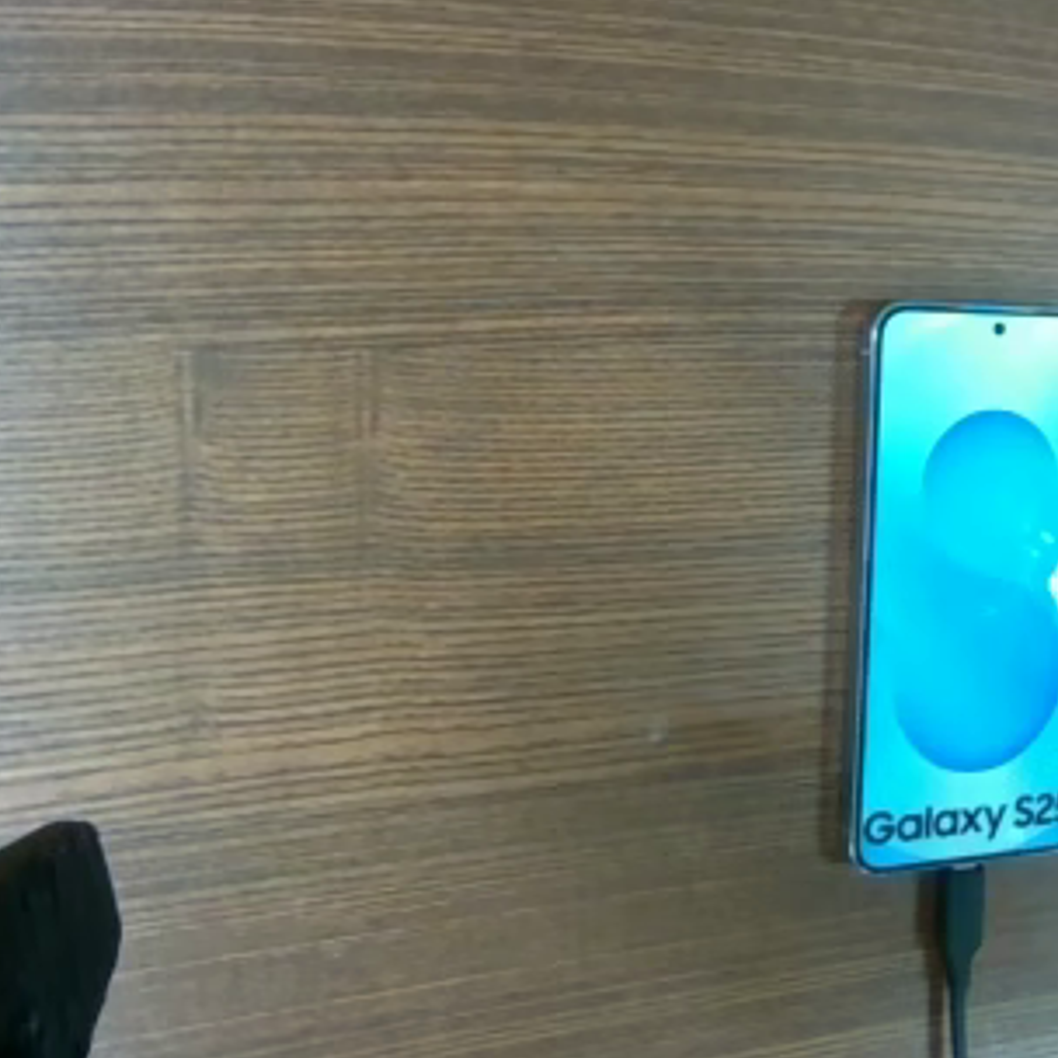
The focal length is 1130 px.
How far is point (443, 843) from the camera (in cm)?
26.3
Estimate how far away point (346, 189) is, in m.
0.243
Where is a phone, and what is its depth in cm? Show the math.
Pixel: (990, 374)
Edge pixels: (966, 862), (994, 306)
Apparent span = √((994 - 966)² + (862 - 306)²) = 557 px
Physical span ≈ 14.6 cm
Depth = focal length × physical span / apparent span = 1130 × 14.6 / 557 = 29.6 cm
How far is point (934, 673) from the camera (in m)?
0.292
